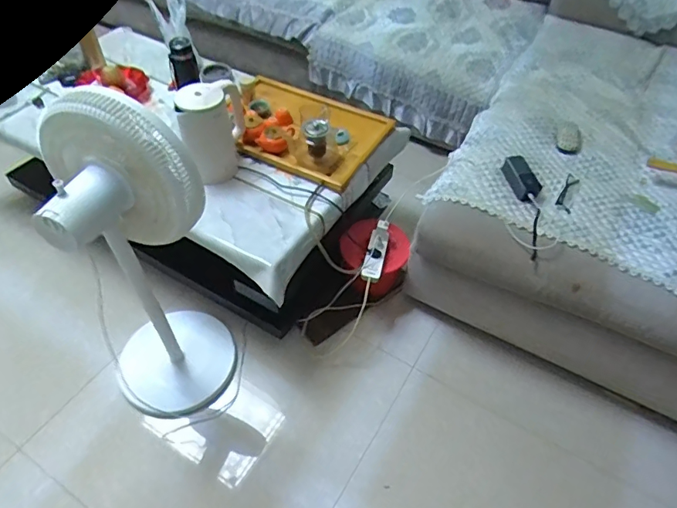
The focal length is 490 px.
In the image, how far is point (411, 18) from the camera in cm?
202.2

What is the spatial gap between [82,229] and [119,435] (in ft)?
2.24

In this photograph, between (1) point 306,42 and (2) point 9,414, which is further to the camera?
(1) point 306,42

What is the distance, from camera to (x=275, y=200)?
1.34 meters

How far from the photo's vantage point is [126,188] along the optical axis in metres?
0.91

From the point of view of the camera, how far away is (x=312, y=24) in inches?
82.25

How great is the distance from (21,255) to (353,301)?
3.963 ft

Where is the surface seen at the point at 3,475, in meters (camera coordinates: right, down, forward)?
(-0.858, 0.566, 1.243)

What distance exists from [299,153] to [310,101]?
0.24 m

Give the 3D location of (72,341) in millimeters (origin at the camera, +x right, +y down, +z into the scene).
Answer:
(-821, 270, 1496)

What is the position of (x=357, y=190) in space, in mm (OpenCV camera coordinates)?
(56, -192, 1461)

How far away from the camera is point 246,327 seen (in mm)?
1549

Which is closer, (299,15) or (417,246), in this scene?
(417,246)

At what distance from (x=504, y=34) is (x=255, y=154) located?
120.1 cm

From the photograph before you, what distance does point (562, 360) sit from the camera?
4.767 feet

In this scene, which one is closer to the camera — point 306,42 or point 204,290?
point 204,290

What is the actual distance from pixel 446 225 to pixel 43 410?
1.23 metres

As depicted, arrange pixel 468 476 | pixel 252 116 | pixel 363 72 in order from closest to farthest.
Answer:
1. pixel 468 476
2. pixel 252 116
3. pixel 363 72

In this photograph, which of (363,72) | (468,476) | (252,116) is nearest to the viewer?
(468,476)

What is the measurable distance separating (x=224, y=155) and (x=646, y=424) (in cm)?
143.9

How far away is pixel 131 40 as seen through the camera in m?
1.97

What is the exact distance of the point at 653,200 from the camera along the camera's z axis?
135.3 centimetres

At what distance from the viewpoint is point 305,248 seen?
1.30 metres
